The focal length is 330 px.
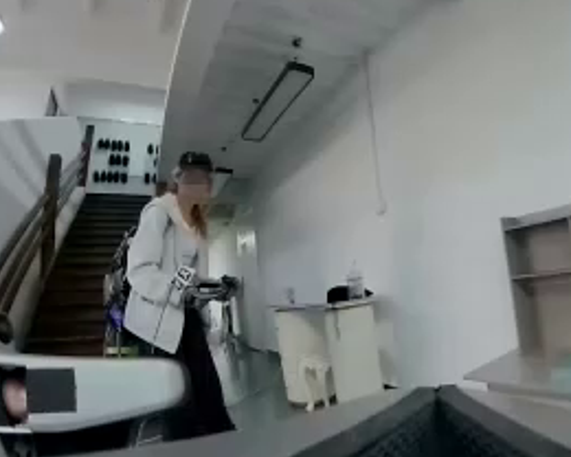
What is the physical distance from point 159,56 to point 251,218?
2480 millimetres

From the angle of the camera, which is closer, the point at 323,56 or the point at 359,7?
the point at 359,7

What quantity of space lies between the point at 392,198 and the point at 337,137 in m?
0.97

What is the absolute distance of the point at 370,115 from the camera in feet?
7.84

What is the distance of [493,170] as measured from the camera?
53.60 inches

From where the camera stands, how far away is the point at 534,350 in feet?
3.48

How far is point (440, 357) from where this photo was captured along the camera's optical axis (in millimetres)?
1685

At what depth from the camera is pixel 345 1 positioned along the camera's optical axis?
198.3 cm

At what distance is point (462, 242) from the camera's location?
60.77 inches

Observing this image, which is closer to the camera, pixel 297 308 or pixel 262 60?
pixel 297 308

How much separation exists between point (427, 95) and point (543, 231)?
1.13m

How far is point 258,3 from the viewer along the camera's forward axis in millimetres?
2077

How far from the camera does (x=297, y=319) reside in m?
2.40

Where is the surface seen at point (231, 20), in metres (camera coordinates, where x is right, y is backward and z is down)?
(-0.462, -2.246, -1.406)

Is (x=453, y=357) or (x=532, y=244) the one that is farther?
(x=453, y=357)

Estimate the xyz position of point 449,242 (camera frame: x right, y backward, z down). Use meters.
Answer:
(0.856, -1.630, 0.080)

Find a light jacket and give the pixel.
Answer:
[172, 288]

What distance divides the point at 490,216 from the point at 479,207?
0.08 metres
